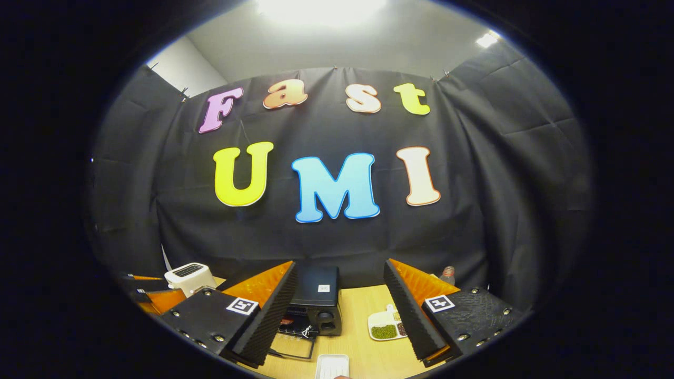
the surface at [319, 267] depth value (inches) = 20
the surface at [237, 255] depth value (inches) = 23
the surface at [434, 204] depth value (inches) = 25
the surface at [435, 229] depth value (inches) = 24
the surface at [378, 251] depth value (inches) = 24
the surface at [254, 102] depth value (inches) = 26
